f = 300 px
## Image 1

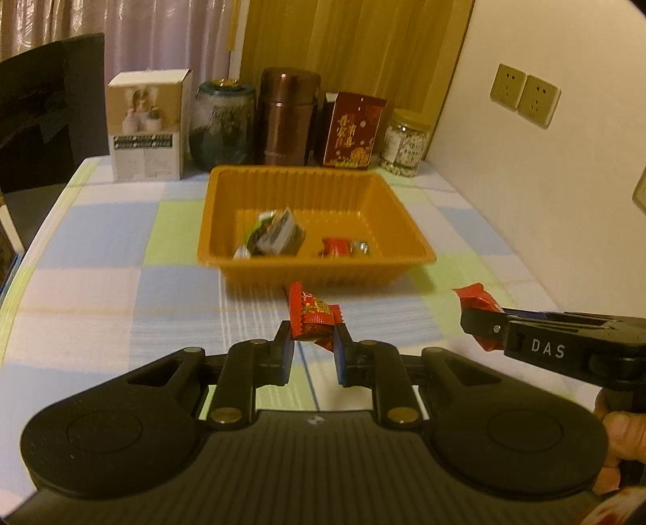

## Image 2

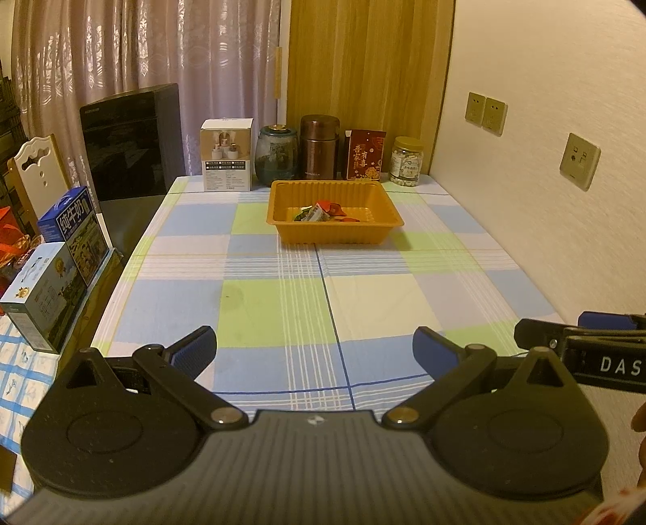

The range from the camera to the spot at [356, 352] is 41.5 centimeters.
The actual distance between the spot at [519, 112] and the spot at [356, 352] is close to 65.0 centimeters.
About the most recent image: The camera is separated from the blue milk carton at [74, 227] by 74.6 centimeters.
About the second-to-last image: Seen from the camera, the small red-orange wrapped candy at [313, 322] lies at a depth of 14.9 centimeters.
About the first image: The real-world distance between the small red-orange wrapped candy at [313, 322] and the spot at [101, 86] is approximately 95.6 centimeters.
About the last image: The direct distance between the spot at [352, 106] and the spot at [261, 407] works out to 82.9 centimeters.
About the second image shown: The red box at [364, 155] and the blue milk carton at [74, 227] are 94.9 centimeters apart.
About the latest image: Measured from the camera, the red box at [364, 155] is 83.7 centimeters away.
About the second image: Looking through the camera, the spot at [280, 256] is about 58.9 centimeters away.
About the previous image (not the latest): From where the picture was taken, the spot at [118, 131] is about 39.3 centimeters away.
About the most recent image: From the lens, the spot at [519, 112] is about 53.3 centimeters away.
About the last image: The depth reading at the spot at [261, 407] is 33.6 centimeters.
